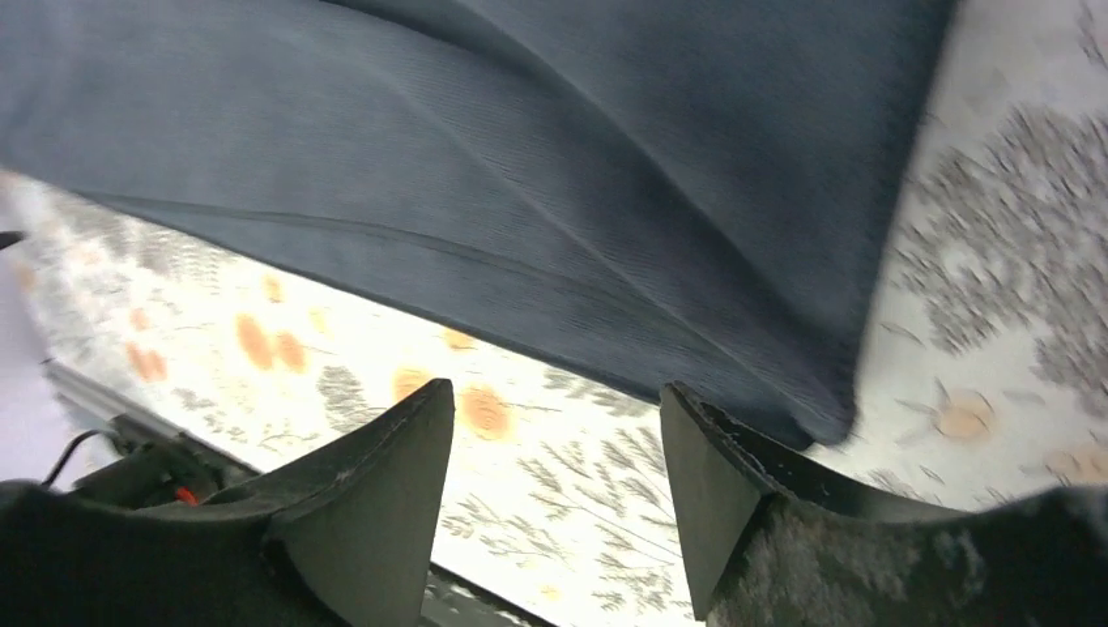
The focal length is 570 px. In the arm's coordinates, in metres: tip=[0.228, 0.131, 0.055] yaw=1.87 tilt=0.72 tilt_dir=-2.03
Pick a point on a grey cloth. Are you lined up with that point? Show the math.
Grey cloth: at (587, 175)
Going straight down, the gripper lands at: (643, 318)
Gap right in the picture ≈ -0.023 m
Gap up in the picture ≈ 0.045 m
Picture right, in the arm's axes = (cos(yaw), sin(yaw)) = (cos(1.87), sin(1.87)) = (-0.295, 0.956)
Picture up, in the arm's axes = (-sin(yaw), cos(yaw)) = (-0.956, -0.295)
Move = gap right × picture right + gap up × picture up = -0.023 × (-0.295, 0.956) + 0.045 × (-0.956, -0.295) = (-0.036, -0.035) m
Target = tip + move = (0.228, 0.131) + (-0.036, -0.035) = (0.192, 0.096) m
Distance to move = √((-0.036)² + (-0.035)²) = 0.050 m
Lined up (within 0.02 m)? 0.050 ≥ 0.02, so no
